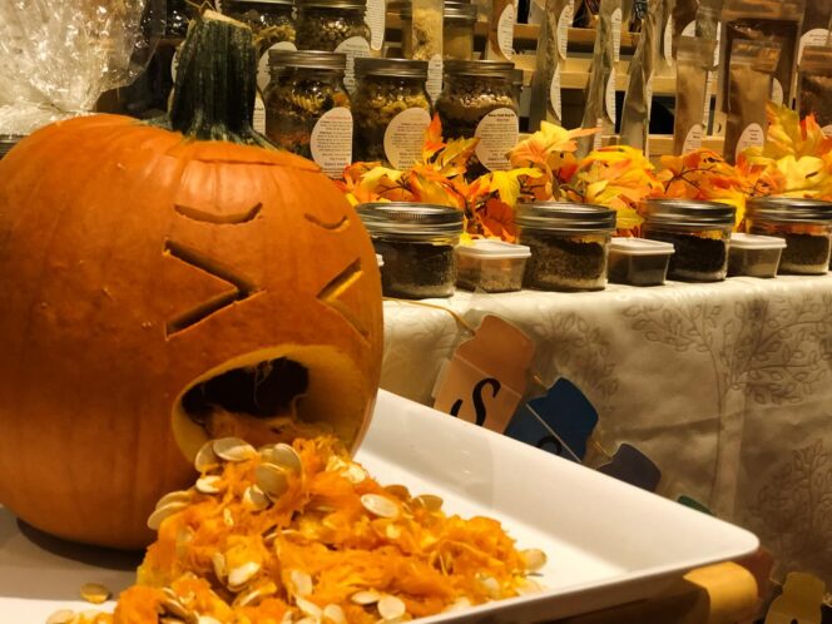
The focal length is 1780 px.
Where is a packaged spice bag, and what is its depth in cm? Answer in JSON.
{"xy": [748, 94], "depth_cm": 207.9}
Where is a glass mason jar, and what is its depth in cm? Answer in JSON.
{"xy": [310, 107], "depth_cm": 169.4}
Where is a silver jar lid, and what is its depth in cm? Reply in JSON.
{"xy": [410, 219], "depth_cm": 155.9}
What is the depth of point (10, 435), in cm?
116.0
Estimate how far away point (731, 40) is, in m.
2.07
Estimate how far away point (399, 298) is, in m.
1.58
